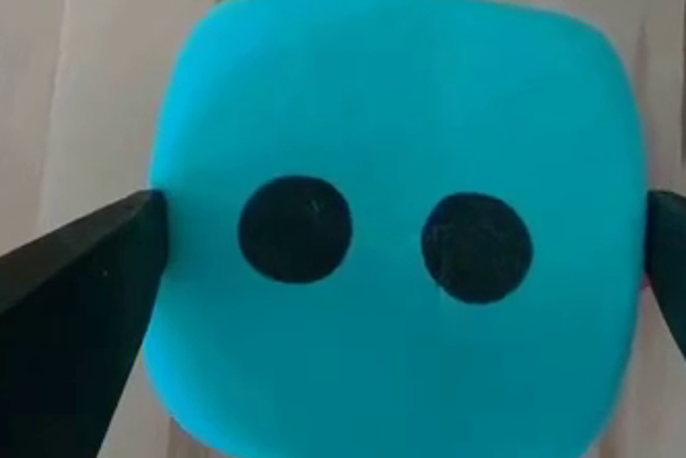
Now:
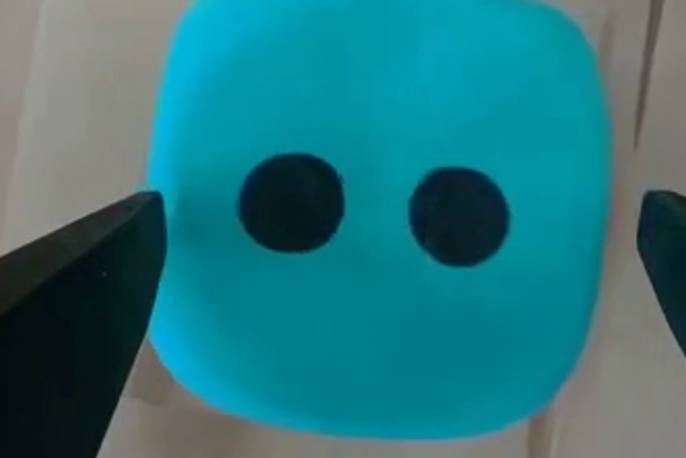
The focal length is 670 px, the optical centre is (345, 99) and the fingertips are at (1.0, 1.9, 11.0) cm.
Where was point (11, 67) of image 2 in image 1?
[30, 129]
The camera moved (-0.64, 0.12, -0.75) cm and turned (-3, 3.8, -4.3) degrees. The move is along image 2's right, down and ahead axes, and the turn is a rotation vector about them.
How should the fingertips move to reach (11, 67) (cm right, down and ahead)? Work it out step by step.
Same point in image 1: (30, 129)
Lens distortion: small
Corrected for the turn = (30, 129) rotated by (3, -3.8, 4.3) degrees = (-26, 68)
Shift in x = -26 - 11 = -37 px
Pixels from centre = -26 - 345 = -371 px
Depth = (focal length · move right - pixels from centre · move ahead) / shift = (670 · (-0.64) - (-371) · (-0.75)) / (-37) = (-428.8 - 278.25) / (-37) = -707.05 / (-37) = 19.1 cm
Right of the camera = (x - centre x) · depth / focal length = (11 - 345) · 19.1 / 670 = -9.5 cm
Down from the camera = (y - centre y) · depth / focal length = (67 - 99) · 19.1 / 670 = -0.9 cm
Offset = (right, down, depth) - fingertips = (-9.5, -0.9, 19.1) - (1.0, 1.9, 11.0) = (-10.5, -2.8, 8.1) cm
If I closed now, would that point be between the fingertips? no
